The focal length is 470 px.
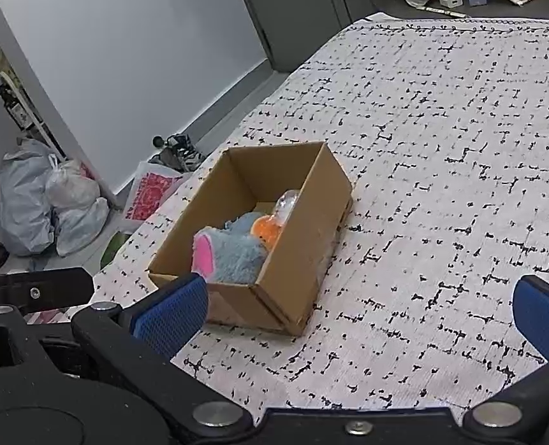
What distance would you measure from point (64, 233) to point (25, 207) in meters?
0.19

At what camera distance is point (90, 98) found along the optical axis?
155.0 centimetres

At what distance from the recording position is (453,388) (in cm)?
36.3

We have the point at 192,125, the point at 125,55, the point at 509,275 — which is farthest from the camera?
the point at 192,125

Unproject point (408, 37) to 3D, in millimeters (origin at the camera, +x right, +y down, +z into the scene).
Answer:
(246, -347, 822)

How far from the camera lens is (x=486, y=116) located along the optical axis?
58.5cm

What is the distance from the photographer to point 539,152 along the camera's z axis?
49.2 centimetres

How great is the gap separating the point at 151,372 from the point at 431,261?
1.401 ft

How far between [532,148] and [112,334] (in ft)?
1.79

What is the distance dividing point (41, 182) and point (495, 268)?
5.415 ft

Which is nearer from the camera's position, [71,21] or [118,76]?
[71,21]

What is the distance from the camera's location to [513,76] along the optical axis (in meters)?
0.62

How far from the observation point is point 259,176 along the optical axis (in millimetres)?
623

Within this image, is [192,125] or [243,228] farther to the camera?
[192,125]

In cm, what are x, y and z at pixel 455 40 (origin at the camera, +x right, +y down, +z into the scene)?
(31.6, -32.2, 75.6)

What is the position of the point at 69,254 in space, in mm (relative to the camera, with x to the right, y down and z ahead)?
(-772, 138, 1669)

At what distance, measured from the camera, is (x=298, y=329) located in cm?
47.8

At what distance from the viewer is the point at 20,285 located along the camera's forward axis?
7.55 inches

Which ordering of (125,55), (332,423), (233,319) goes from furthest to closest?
(125,55) > (233,319) > (332,423)

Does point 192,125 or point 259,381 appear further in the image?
point 192,125

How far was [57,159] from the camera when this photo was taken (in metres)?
1.72

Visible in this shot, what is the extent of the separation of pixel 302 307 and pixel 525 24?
624 millimetres

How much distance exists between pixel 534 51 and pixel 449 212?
35.8cm
